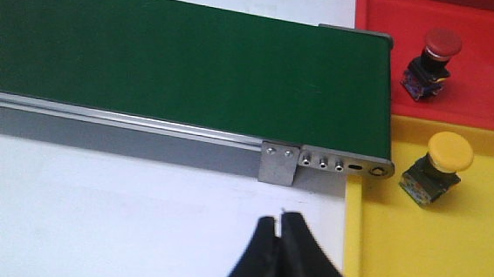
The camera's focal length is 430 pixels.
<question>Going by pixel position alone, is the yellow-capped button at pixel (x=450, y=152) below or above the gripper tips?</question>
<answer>In the photo, the yellow-capped button at pixel (x=450, y=152) is above the gripper tips.</answer>
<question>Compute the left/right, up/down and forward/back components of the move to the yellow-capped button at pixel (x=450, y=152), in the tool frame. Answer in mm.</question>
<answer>Using the gripper's own axes, the move from the fingertips to the yellow-capped button at pixel (x=450, y=152) is 141 mm right, 72 mm down and 235 mm forward.</answer>
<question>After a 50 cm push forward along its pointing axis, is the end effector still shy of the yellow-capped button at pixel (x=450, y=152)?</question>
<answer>No</answer>
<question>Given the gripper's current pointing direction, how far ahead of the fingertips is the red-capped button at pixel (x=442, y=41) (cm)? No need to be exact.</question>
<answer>Still 34 cm.</answer>
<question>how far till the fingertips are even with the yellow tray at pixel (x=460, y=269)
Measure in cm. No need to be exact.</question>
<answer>Roughly 22 cm.</answer>
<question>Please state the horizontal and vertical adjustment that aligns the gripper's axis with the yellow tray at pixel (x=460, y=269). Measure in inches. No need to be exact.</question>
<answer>To center the yellow tray at pixel (x=460, y=269) on the tool axis, the gripper moves 6 in right and 7 in down.</answer>
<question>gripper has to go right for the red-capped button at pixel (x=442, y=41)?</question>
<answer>Yes</answer>
